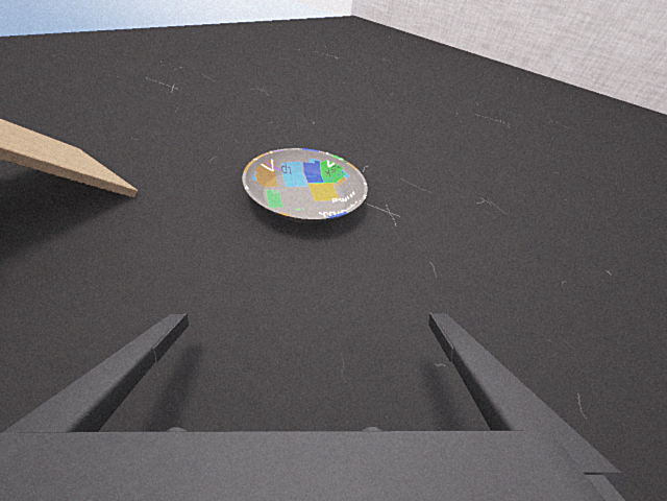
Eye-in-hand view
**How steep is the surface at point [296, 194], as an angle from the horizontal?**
approximately 0 degrees

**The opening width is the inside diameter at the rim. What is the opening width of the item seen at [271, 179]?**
approximately 3.4 in

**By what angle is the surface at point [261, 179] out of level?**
approximately 44 degrees

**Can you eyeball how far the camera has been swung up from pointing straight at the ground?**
approximately 46 degrees

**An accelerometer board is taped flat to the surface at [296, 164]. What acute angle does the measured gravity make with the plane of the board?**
approximately 46 degrees

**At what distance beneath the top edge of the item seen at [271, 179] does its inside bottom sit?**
approximately 0.5 in

